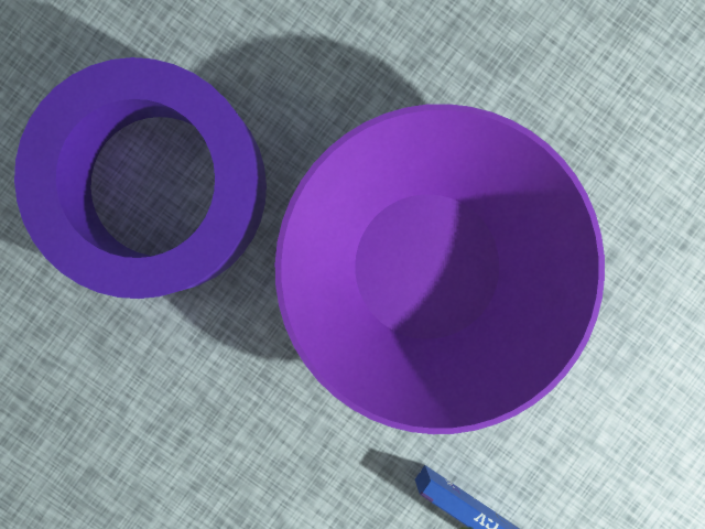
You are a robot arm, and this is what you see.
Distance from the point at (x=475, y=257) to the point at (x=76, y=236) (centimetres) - 21 cm
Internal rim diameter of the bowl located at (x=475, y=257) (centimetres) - 15 cm
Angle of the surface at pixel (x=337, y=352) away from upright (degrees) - 34 deg
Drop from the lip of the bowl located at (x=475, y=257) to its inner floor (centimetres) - 5 cm
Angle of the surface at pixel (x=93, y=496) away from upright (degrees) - 90 deg
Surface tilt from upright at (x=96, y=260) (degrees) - 90 deg
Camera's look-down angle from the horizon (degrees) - 88 deg
